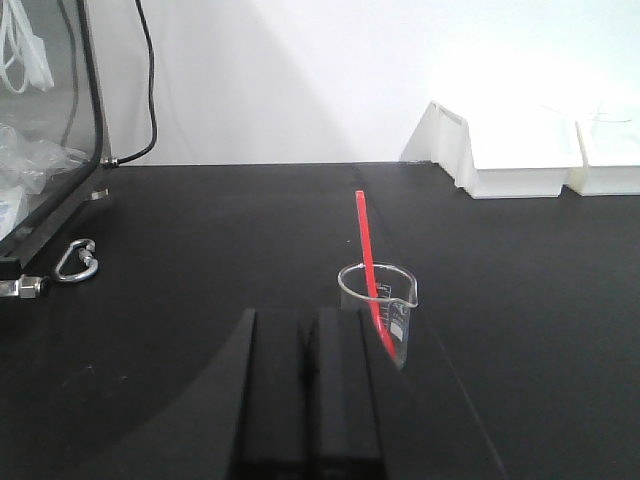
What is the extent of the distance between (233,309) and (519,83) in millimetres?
693

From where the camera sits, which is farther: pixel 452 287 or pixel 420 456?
pixel 452 287

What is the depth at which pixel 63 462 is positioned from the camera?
0.31 metres

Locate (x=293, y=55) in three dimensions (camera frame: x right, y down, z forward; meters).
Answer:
(-0.027, -0.282, 0.850)

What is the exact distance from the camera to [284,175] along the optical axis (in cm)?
85.1

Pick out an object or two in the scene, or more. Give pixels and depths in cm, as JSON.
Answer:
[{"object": "red spoon", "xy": [367, 262], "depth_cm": 40.1}]

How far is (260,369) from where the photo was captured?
91 millimetres

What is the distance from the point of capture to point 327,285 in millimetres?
511

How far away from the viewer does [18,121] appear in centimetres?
57.9

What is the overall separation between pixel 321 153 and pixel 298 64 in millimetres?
164

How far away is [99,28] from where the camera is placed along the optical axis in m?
0.82

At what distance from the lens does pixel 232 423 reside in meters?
0.07

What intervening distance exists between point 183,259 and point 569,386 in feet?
1.30

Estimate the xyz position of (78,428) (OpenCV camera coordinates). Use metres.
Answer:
(-0.155, 0.141, 0.335)

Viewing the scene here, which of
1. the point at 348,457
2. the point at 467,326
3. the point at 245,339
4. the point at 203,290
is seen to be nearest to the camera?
the point at 348,457

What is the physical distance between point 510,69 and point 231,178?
52.5 cm

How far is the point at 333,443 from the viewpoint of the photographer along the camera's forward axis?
0.235 ft

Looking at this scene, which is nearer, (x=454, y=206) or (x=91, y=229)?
(x=91, y=229)
